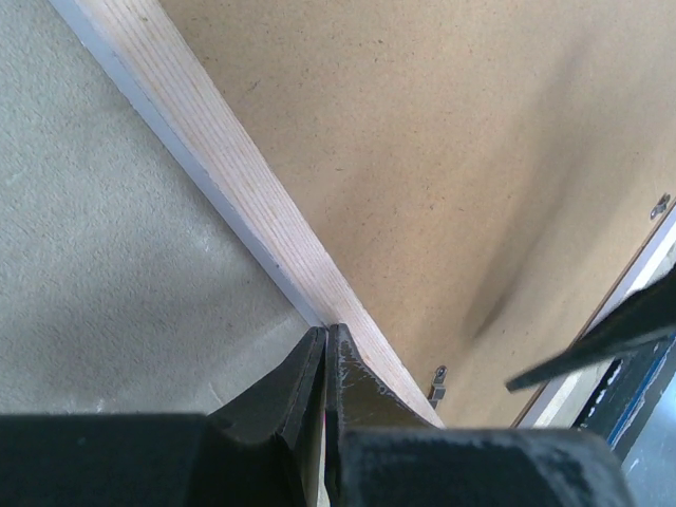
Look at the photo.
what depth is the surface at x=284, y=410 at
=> 3.1 inches
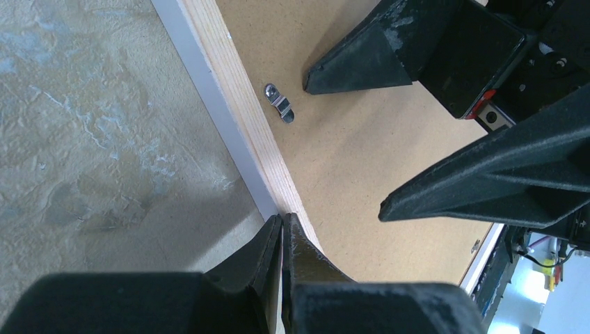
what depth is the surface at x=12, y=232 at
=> 3.8 inches
